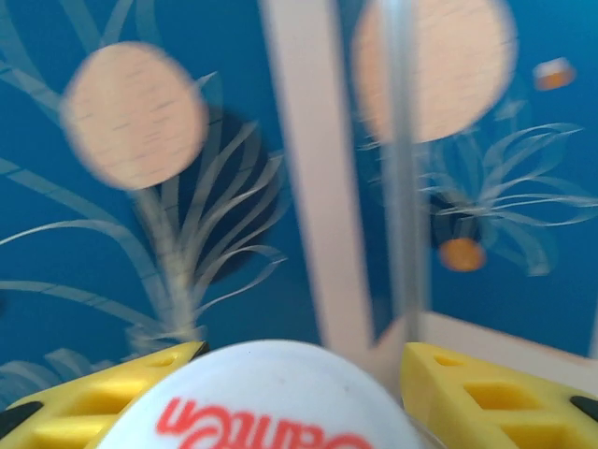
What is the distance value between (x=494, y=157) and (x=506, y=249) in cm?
14.1

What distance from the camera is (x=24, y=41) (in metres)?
0.217

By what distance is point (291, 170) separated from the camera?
406 mm

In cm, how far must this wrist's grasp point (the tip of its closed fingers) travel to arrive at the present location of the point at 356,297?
46.9

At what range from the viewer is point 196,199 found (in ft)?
1.045

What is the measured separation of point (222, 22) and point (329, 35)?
155mm

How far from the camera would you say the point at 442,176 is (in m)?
0.565

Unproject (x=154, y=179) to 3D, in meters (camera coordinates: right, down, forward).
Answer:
(-0.114, -0.035, 0.287)

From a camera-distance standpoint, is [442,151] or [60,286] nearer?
[60,286]

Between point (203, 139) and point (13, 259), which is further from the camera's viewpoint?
point (203, 139)

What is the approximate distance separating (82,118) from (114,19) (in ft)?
0.239

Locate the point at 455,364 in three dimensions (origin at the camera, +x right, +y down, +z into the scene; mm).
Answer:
(33, 30, 77)

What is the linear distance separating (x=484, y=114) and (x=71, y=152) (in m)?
0.484

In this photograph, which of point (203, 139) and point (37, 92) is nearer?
point (37, 92)

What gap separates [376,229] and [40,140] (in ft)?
1.457

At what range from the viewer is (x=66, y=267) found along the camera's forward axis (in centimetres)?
24.8

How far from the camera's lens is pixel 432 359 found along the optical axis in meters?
0.078

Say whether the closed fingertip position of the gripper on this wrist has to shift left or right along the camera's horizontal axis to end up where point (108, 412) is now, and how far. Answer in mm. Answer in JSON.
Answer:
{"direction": "left", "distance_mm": 40}

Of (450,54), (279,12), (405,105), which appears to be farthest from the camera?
(405,105)

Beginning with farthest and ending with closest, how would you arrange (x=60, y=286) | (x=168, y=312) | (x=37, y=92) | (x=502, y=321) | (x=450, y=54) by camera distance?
(x=502, y=321) → (x=450, y=54) → (x=168, y=312) → (x=60, y=286) → (x=37, y=92)

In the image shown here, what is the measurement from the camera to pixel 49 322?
24.5cm

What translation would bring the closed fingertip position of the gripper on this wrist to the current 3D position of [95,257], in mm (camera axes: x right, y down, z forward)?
(-147, -11, 167)

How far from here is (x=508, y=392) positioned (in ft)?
0.227

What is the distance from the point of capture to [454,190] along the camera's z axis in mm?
560

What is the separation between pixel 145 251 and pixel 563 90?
489 millimetres

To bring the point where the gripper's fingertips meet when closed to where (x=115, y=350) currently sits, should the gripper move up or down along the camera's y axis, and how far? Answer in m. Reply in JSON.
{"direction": "down", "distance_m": 0.062}

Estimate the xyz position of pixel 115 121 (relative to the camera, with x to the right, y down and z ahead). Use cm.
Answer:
(-13.1, -7.3, 26.0)
